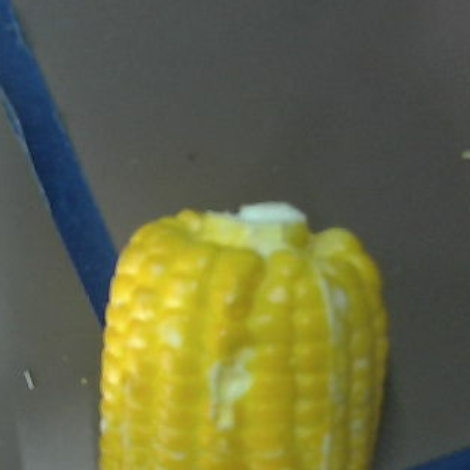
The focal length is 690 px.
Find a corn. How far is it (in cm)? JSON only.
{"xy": [244, 353], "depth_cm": 10.7}
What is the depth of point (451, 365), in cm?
15.6
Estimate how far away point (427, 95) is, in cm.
14.3
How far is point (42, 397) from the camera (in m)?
0.158
